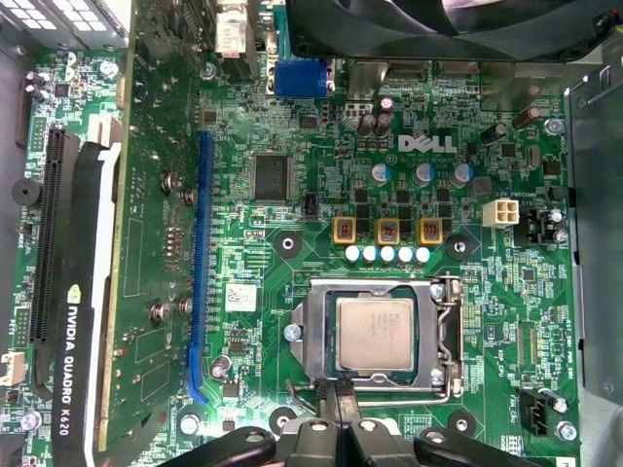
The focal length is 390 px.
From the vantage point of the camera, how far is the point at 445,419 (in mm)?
161

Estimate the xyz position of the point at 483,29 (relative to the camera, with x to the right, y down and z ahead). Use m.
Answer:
(0.053, -0.064, 0.118)

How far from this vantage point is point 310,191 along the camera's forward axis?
170 mm

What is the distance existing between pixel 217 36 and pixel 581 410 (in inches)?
8.81

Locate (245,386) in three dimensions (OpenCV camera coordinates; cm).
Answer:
(-2.8, 6.3, 16.2)

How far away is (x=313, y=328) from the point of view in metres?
0.161

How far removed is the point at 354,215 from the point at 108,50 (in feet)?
0.448

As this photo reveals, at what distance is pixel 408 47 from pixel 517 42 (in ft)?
0.108

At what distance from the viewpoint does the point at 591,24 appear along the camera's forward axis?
0.108 metres

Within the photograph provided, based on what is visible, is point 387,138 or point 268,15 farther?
point 387,138

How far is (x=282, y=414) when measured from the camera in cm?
16.1

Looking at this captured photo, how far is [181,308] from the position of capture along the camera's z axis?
140 mm

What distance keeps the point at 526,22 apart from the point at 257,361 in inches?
6.06

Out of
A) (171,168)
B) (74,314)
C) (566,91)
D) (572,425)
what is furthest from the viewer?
(566,91)

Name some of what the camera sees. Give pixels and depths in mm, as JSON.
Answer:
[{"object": "metal-framed socket", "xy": [440, 336], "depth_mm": 162}, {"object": "green motherboard", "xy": [322, 125], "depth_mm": 173}]

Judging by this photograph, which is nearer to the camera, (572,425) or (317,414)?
(317,414)

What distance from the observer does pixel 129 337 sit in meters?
0.102

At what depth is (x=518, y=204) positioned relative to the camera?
0.518ft
